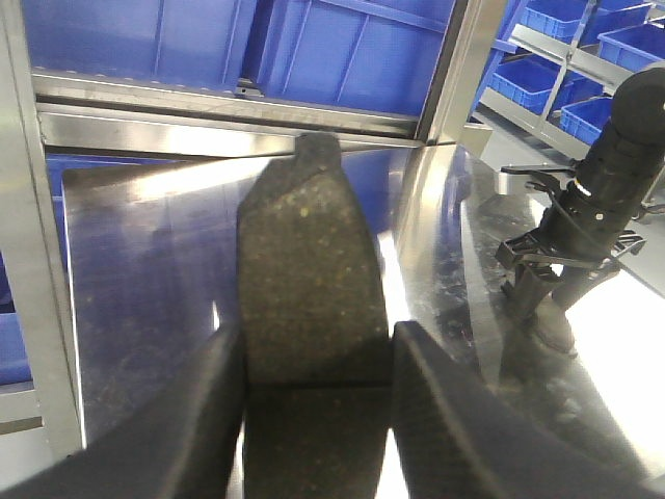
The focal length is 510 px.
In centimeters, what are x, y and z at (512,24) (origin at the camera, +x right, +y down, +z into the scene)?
(33.1, -34.7, 88.3)

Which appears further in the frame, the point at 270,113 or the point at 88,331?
the point at 270,113

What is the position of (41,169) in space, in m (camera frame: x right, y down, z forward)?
(-0.317, -0.065, 0.588)

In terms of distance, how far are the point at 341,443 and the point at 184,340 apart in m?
0.330

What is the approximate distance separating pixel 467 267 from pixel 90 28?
55.4 centimetres

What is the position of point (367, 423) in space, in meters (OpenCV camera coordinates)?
(0.011, 0.045, 0.117)

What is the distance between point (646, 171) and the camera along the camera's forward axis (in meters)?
0.403

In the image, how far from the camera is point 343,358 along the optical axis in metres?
0.112

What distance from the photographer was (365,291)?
4.29 inches

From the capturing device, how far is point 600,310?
544 millimetres

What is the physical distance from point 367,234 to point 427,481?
0.049 m

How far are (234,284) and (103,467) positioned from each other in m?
0.427

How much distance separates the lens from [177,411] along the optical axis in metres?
0.078

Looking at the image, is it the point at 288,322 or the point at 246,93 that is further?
the point at 246,93

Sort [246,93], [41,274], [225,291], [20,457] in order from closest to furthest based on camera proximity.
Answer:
1. [225,291]
2. [41,274]
3. [246,93]
4. [20,457]

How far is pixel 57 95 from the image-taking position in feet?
1.977

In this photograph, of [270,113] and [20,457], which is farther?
[20,457]

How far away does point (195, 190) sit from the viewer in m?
0.614

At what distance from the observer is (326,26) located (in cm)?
73.9

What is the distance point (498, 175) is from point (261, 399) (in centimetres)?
45.6

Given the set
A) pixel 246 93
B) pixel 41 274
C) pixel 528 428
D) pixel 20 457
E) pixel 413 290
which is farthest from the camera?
pixel 20 457

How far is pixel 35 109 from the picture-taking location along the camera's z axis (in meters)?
0.555

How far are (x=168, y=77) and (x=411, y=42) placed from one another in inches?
14.83
